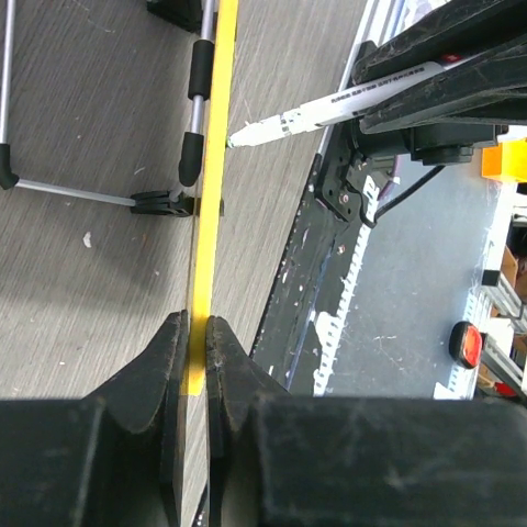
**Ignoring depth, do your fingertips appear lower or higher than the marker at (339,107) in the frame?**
Lower.

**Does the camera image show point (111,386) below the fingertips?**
Yes.

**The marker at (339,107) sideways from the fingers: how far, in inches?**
2.0 in to the right.

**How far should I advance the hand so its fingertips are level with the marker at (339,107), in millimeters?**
Around 64 mm.

